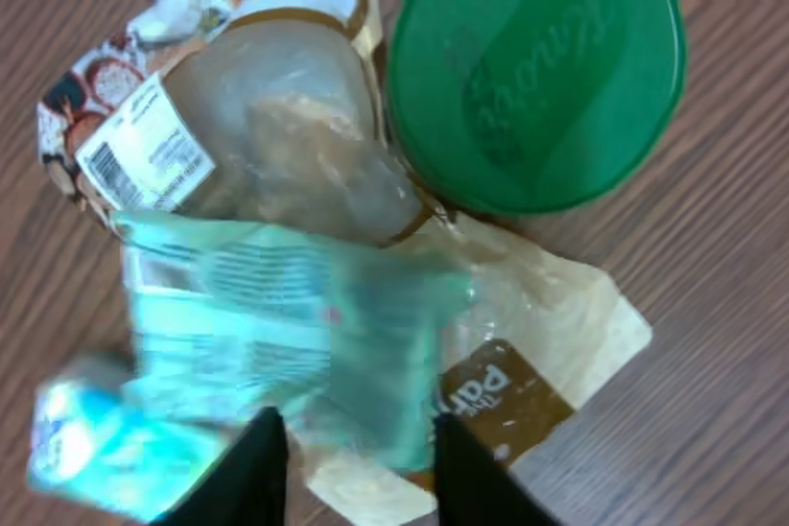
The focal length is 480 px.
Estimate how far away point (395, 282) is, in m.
0.150
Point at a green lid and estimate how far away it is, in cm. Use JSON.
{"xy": [539, 95], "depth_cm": 10.9}
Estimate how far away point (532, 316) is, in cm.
15.8
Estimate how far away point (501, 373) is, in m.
0.165
